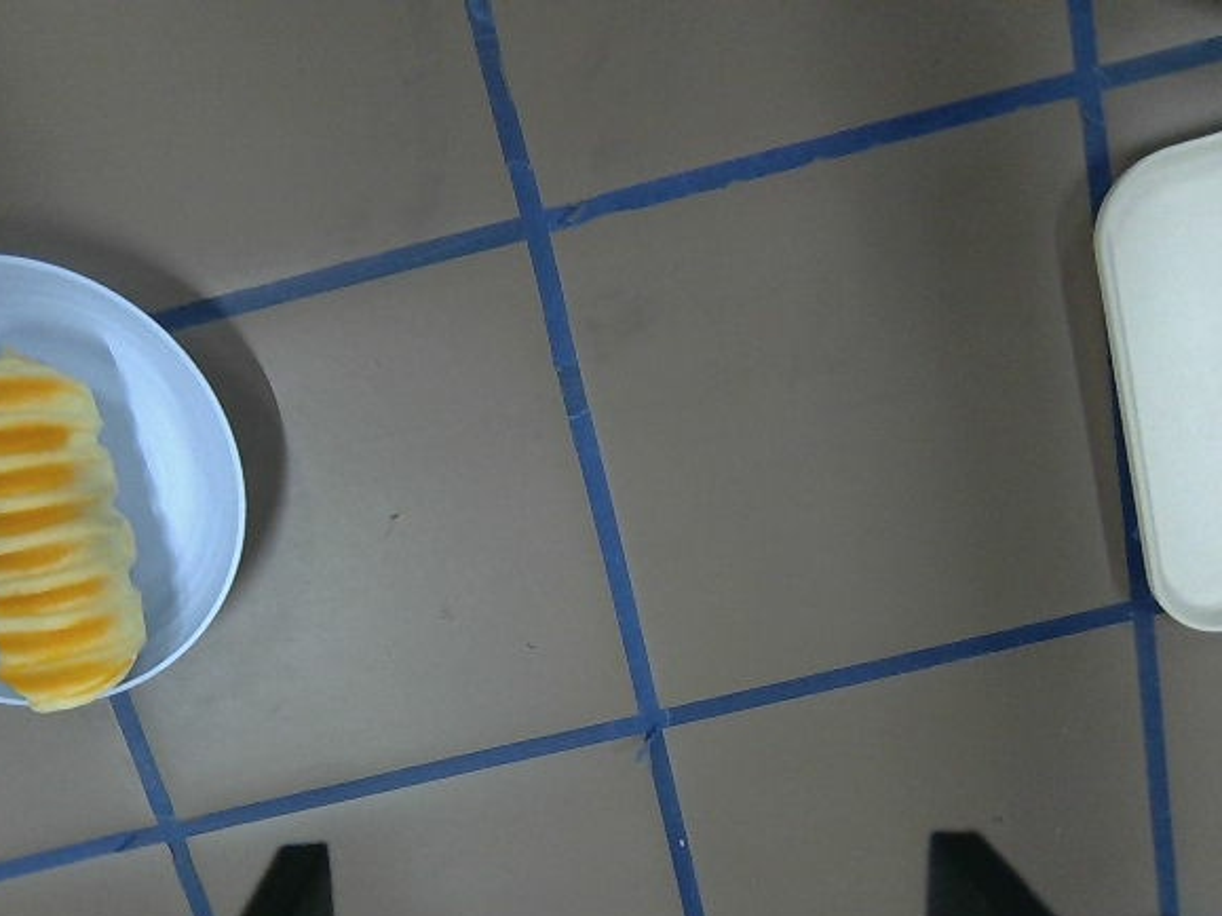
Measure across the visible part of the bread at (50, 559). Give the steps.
True size ≈ 15.4 cm
Edges: (8, 353), (81, 706)
Size in the image = √((81 - 8)² + (706 - 353)²) = 360 px
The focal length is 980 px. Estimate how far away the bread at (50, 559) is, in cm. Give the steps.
Depth = focal length × true size / size in the image = 980 × 15.4 / 360 = 41.9 cm
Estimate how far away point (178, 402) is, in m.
0.435
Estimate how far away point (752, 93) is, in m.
0.408
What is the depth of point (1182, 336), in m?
0.430
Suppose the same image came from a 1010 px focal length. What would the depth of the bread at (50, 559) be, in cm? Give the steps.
Depth = focal length × true size / size in the image = 1010 × 15.4 / 360 = 43.2 cm
